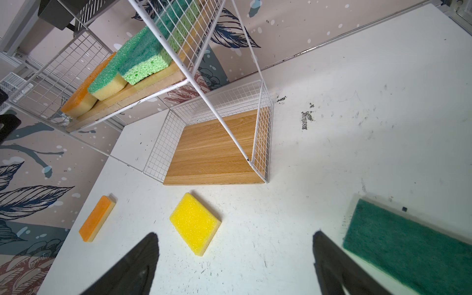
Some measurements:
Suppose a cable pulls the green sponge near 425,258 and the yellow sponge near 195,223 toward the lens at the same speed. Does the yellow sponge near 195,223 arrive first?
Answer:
no
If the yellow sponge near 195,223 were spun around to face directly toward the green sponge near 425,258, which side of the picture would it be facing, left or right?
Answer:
right
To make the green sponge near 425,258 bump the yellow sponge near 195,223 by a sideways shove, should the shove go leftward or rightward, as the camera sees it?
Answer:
leftward
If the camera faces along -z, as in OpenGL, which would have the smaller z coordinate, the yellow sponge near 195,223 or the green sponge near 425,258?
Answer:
the yellow sponge
